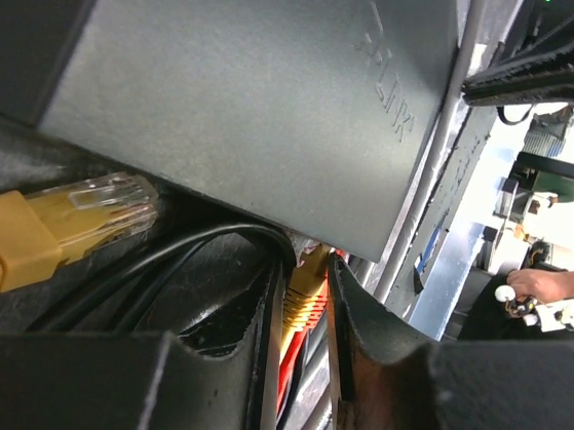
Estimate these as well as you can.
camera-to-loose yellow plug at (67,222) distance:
7.1cm
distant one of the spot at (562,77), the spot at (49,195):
The spot at (562,77)
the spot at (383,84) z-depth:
11.4cm
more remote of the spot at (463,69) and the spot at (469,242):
The spot at (469,242)
